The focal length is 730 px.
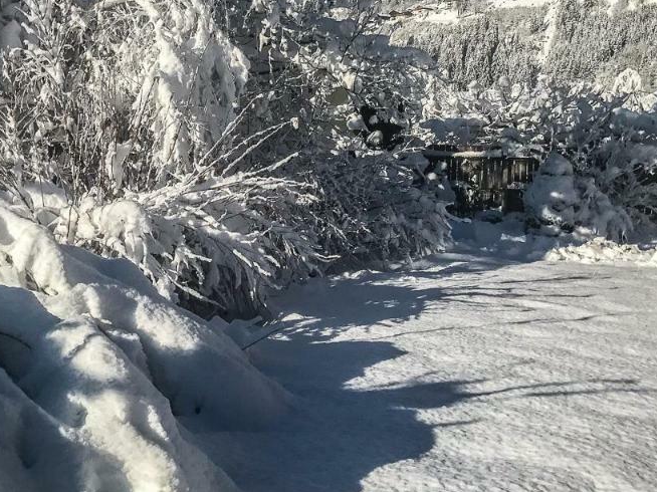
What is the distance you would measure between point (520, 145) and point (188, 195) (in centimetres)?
829

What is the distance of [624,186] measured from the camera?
10665mm

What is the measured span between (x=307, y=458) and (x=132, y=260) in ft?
5.89

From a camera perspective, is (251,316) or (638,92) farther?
(638,92)

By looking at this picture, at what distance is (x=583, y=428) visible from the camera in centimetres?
312

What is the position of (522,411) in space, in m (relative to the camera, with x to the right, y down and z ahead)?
(0.82, 0.70, 3.29)

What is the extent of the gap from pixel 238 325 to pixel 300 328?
0.51 meters

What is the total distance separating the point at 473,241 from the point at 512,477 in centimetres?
769

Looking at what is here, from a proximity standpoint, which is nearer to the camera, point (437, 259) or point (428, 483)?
point (428, 483)

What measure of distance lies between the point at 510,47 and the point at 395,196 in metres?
51.0

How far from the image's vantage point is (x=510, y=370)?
3921mm

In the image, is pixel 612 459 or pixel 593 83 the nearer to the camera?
pixel 612 459

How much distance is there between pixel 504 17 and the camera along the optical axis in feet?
214

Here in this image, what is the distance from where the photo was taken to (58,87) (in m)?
4.92

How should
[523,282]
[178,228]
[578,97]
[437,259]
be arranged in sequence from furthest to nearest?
1. [578,97]
2. [437,259]
3. [523,282]
4. [178,228]

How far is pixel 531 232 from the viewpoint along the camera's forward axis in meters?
10.4

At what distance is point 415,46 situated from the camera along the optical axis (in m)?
8.50

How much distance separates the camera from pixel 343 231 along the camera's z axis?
7213mm

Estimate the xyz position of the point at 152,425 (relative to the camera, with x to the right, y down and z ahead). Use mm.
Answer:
(-502, 506, 2075)

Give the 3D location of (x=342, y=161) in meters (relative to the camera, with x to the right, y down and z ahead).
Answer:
(0.14, -0.92, 7.84)

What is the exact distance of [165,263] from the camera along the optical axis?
481cm

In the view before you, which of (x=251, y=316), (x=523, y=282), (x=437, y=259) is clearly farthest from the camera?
(x=437, y=259)

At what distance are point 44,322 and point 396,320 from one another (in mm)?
2992
